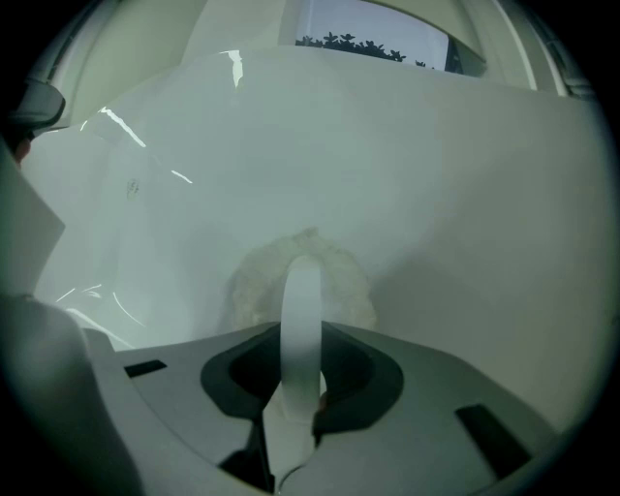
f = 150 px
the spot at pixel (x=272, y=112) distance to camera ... 12.9 cm
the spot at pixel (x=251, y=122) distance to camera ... 13.2 cm
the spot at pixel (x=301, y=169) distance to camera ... 14.3 cm
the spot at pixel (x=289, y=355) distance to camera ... 8.5 cm
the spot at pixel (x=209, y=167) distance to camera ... 14.3 cm
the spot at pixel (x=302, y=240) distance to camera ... 13.9 cm
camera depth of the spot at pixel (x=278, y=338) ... 8.9 cm
